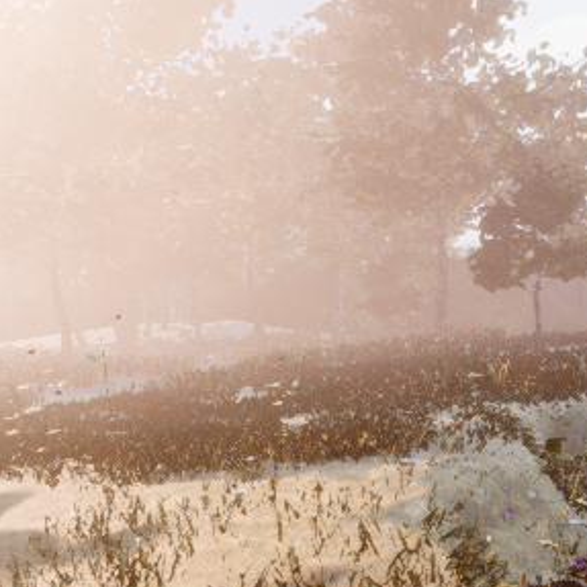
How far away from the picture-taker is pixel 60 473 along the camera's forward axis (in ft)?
36.4

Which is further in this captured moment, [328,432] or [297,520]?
[328,432]

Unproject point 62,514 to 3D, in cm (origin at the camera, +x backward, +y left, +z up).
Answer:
(-936, 354, -338)

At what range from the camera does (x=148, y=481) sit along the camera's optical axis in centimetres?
1020

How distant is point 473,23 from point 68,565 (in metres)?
49.8

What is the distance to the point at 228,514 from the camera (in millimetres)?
8378

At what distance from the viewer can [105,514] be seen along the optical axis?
29.9ft

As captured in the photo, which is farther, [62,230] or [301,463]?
[62,230]

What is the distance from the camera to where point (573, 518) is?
30.3 feet

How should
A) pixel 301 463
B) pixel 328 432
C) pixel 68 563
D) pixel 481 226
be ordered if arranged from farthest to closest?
pixel 481 226 > pixel 328 432 > pixel 301 463 > pixel 68 563

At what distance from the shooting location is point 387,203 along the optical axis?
49820mm

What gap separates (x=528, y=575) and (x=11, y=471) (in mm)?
9591

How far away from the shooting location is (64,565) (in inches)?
273

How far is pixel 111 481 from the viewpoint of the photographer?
10.9 metres

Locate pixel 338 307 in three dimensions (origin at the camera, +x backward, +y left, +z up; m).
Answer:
(-74.83, -4.89, -2.24)

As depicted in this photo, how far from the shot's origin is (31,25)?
5210 centimetres

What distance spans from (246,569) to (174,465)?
5.07 metres

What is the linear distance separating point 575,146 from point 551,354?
2889 cm

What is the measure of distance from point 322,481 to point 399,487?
126 cm

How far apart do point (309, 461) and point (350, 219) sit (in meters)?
64.9

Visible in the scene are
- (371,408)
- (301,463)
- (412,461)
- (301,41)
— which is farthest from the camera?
(301,41)

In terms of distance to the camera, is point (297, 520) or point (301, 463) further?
point (301, 463)

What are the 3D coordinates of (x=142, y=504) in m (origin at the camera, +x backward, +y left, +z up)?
(-9.37, 2.30, -3.21)
